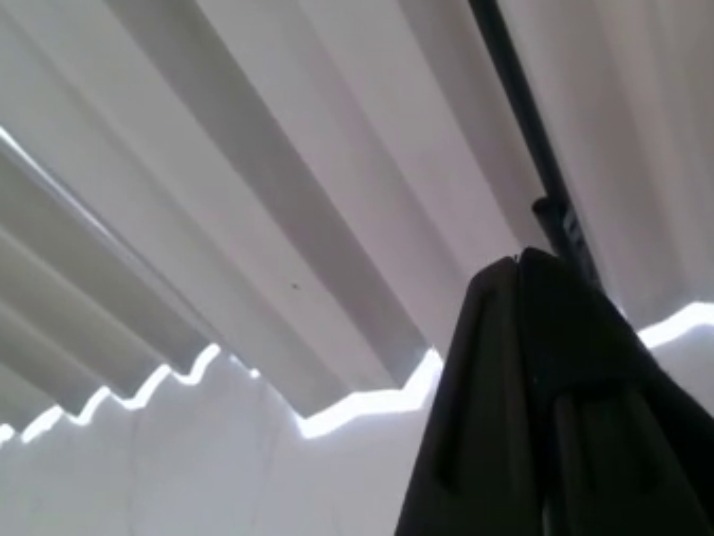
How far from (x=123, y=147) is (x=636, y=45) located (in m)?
0.92

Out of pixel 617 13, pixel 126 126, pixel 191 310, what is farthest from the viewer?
pixel 191 310

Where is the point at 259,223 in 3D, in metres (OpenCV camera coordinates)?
(-0.185, -0.085, 1.383)

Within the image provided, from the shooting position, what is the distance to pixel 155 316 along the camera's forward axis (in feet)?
6.08

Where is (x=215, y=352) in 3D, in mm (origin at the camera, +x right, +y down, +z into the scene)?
(-378, 230, 1936)

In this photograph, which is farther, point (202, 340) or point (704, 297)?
point (202, 340)

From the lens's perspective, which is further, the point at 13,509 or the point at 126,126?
the point at 13,509

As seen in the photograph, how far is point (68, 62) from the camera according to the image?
3.937 feet

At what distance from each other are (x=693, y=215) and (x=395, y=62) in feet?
1.91

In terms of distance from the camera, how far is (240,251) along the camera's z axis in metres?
1.43

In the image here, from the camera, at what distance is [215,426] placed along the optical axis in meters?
1.77

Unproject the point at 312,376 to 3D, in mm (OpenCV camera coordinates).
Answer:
(-103, 254, 1651)

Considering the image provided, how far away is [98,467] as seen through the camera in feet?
6.23

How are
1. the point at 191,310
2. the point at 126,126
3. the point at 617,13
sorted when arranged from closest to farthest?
1. the point at 617,13
2. the point at 126,126
3. the point at 191,310

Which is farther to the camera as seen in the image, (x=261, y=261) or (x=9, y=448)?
(x=9, y=448)

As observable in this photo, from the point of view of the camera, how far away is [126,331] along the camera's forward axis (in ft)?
6.10

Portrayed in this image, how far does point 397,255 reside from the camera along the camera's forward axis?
1.41 meters

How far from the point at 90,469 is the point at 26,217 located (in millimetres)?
700

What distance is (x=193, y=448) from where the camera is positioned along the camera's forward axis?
176.7 cm

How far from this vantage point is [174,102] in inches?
48.39

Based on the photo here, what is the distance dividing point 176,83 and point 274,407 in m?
0.82

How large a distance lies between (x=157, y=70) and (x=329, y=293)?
53.2 centimetres

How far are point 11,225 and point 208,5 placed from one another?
825 millimetres
